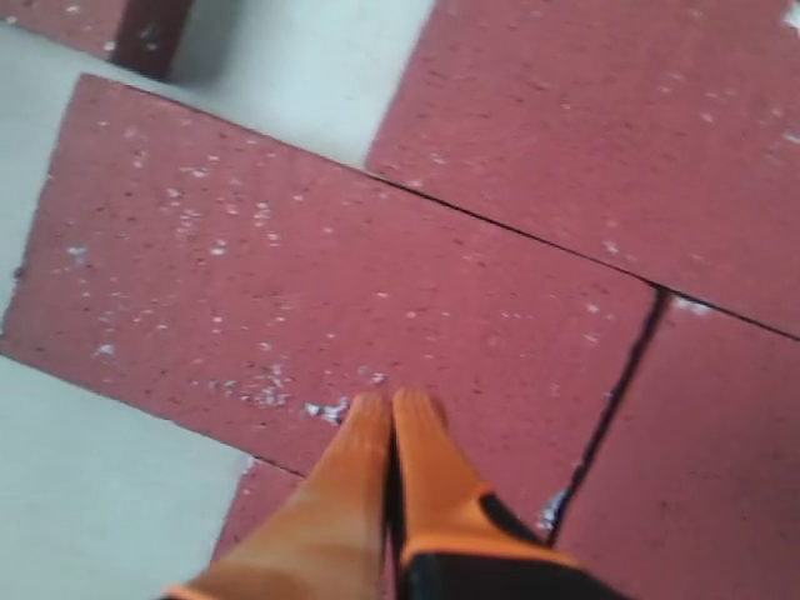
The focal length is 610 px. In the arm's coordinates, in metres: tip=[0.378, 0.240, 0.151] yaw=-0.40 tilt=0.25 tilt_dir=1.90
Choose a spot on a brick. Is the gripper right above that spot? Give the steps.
Brick: at (684, 513)
Where the gripper would land: (443, 304)
Gap right in the picture ~ 0.093 m
Gap up in the picture ~ -0.075 m
Picture right, in the arm's axes = (cos(yaw), sin(yaw)) = (cos(-0.40), sin(-0.40)) = (0.921, -0.389)
Picture up, in the arm's axes = (-sin(yaw), cos(yaw)) = (0.389, 0.921)
Move = gap right * picture right + gap up * picture up = 0.093 * (0.921, -0.389) + (-0.075) * (0.389, 0.921) = (0.056, -0.105) m
Goal = tip + move = (0.378, 0.240) + (0.056, -0.105) = (0.434, 0.135) m
Length of the move = sqrt(0.056**2 + (-0.105)**2) = 0.119 m
Lined up (within 0.02 m)? 0.119 >= 0.02, so no
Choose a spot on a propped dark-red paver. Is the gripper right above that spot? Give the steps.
Propped dark-red paver: at (223, 280)
Where the gripper would land: (443, 304)
Gap right in the picture ~ -0.087 m
Gap up in the picture ~ 0.006 m
Picture right, in the arm's axes = (cos(yaw), sin(yaw)) = (cos(-0.40), sin(-0.40)) = (0.921, -0.389)
Picture up, in the arm's axes = (-sin(yaw), cos(yaw)) = (0.389, 0.921)
Move = gap right * picture right + gap up * picture up = -0.087 * (0.921, -0.389) + 0.006 * (0.389, 0.921) = (-0.078, 0.039) m
Goal = tip + move = (0.378, 0.240) + (-0.078, 0.039) = (0.300, 0.279) m
Length of the move = sqrt((-0.078)**2 + 0.039**2) = 0.087 m
Lined up (within 0.02 m)? 0.087 >= 0.02, so no
